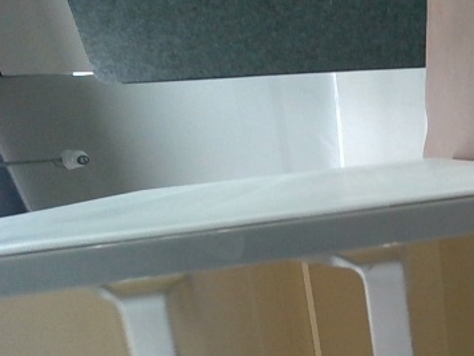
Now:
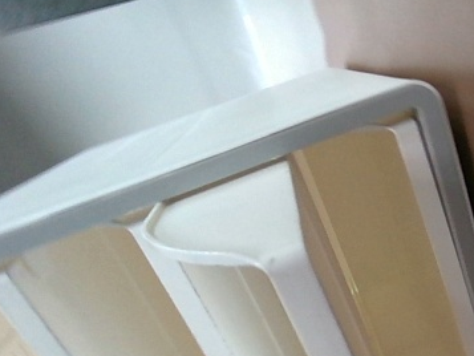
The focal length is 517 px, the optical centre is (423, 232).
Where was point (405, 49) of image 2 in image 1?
out of view
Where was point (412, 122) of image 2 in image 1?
out of view
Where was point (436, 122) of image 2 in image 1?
out of view
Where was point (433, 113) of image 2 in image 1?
out of view
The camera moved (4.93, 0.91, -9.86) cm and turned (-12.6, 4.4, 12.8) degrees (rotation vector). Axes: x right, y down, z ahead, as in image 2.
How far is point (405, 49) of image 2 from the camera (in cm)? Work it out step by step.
Same point in image 1: out of view, so can't triangulate
Depth ≈ 31.2 cm
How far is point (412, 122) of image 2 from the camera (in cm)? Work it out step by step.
Same point in image 1: out of view, so can't triangulate
Depth ≈ 25.5 cm
